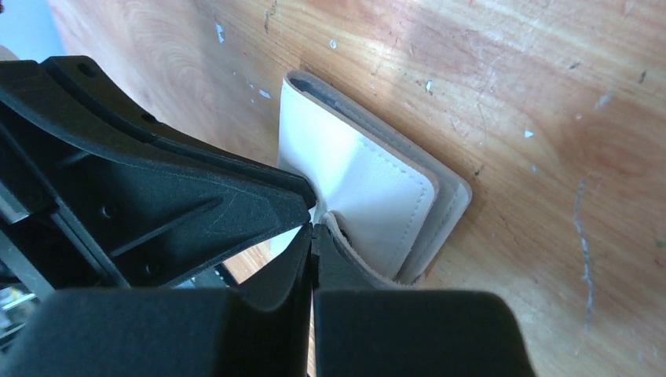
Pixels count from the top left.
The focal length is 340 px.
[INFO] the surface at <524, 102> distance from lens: 80 millimeters
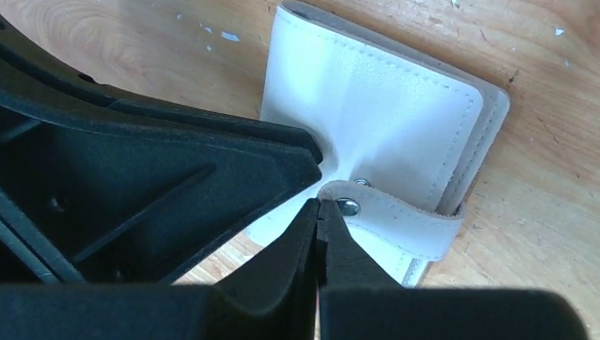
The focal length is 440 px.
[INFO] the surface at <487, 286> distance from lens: 165 millimeters
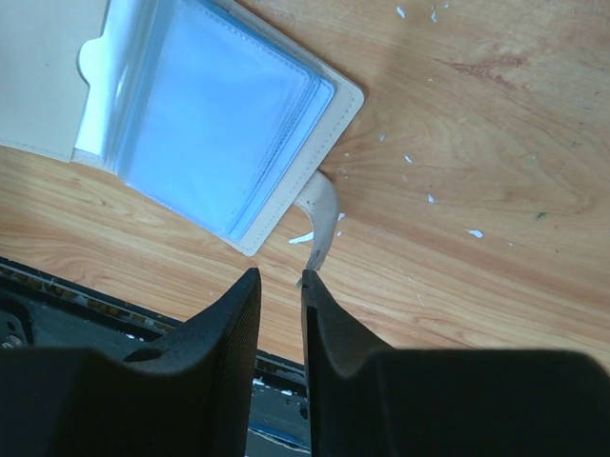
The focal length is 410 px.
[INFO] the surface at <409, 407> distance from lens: 31 millimeters
